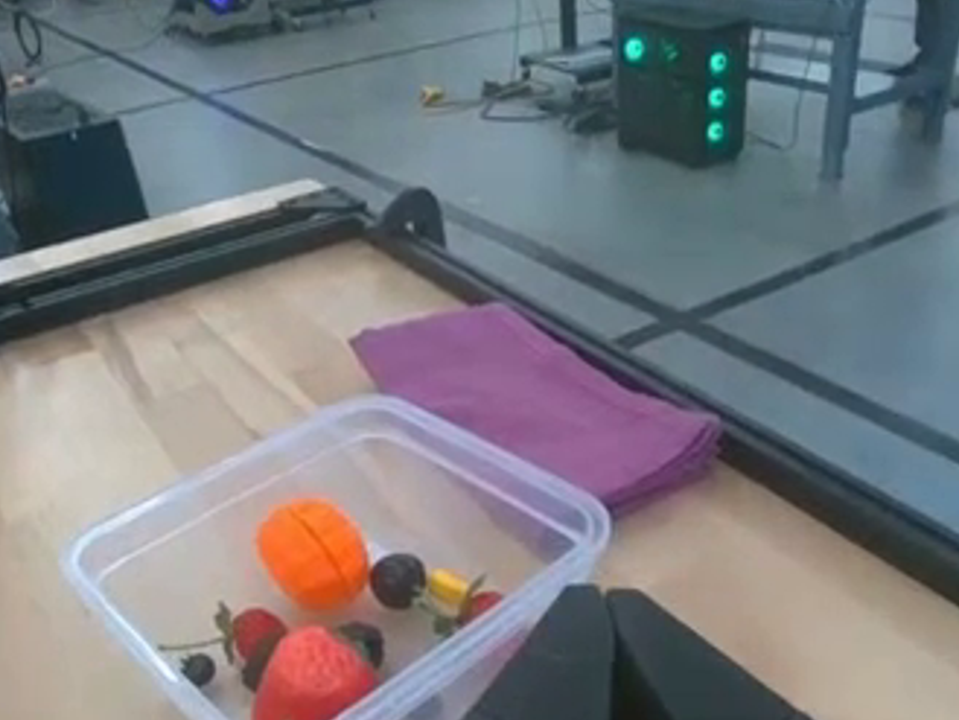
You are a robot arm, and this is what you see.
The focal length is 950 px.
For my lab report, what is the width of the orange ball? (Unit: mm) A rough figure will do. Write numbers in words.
forty millimetres
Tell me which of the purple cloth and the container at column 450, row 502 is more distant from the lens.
the purple cloth
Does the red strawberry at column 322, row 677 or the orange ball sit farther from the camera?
the orange ball
